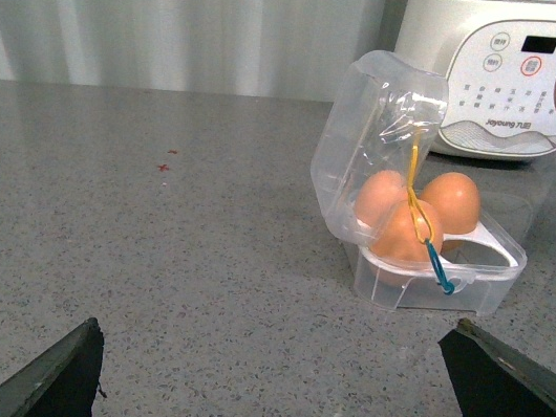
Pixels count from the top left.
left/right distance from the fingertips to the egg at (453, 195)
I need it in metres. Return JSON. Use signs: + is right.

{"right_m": 0.14}

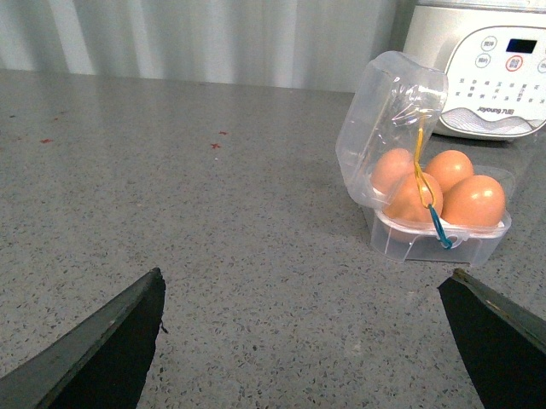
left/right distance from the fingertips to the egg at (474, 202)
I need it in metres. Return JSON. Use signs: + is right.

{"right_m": 0.14}

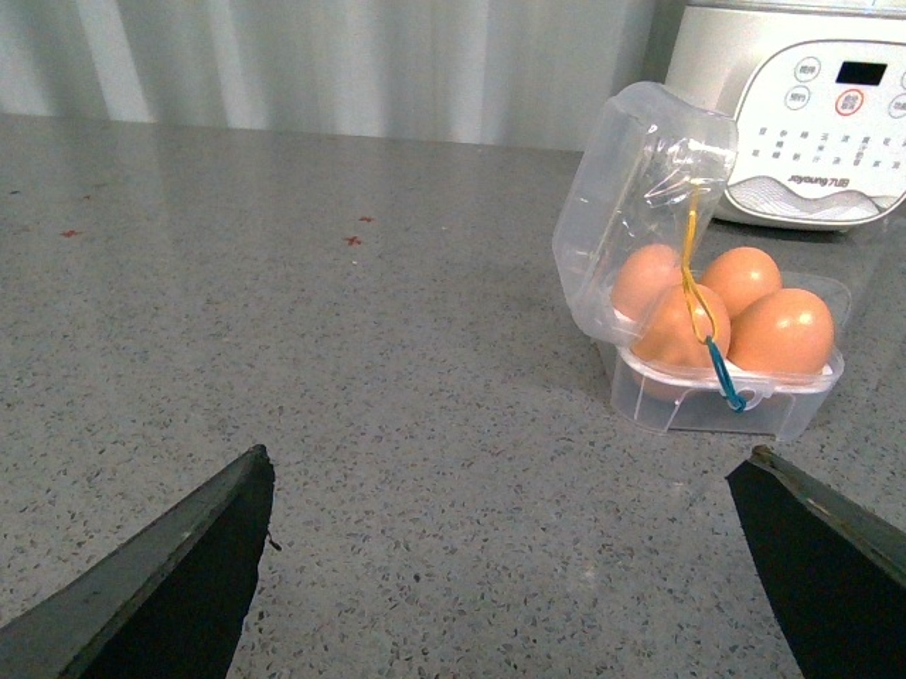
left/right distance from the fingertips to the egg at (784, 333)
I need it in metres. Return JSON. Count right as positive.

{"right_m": 0.14}

